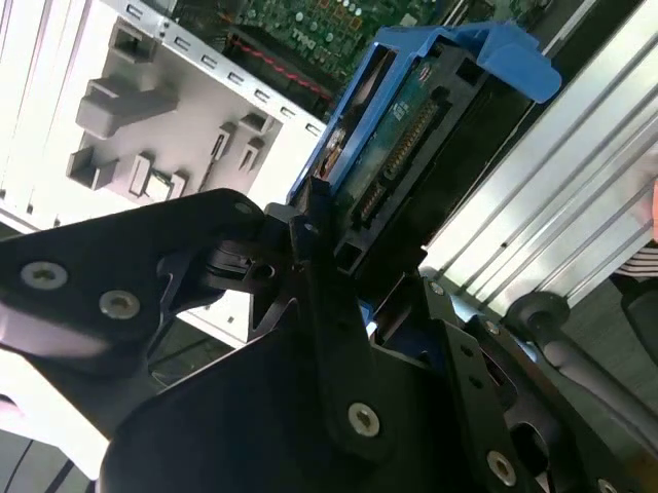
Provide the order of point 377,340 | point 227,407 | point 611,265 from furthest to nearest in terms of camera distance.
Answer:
point 611,265 → point 377,340 → point 227,407

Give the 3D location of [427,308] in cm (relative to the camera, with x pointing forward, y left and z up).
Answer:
(11.3, -2.8, -1.8)

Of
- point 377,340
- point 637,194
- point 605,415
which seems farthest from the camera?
point 605,415

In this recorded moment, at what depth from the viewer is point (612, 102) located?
0.437 meters

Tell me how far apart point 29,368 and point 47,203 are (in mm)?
607

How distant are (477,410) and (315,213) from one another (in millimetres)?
74

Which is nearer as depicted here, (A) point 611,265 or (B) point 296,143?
(B) point 296,143

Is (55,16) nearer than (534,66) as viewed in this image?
No

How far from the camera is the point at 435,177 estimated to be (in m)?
0.117

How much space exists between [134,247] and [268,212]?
1.78 inches

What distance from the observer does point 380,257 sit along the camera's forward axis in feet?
0.418

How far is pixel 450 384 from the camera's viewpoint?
0.272 feet

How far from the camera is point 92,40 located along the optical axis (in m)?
0.457

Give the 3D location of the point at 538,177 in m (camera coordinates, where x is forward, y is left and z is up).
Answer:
(0.482, -0.251, 0.080)

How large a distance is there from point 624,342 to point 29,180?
75.32 inches

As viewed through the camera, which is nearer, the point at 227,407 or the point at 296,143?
the point at 227,407

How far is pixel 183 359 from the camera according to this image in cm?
174.5

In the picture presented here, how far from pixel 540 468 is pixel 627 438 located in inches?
88.15

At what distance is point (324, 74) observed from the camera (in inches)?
15.31

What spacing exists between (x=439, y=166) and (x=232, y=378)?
0.081 meters

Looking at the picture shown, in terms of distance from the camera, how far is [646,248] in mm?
732

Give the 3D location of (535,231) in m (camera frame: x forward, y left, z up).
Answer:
(0.514, -0.263, 0.017)

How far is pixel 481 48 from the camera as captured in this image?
10.5cm
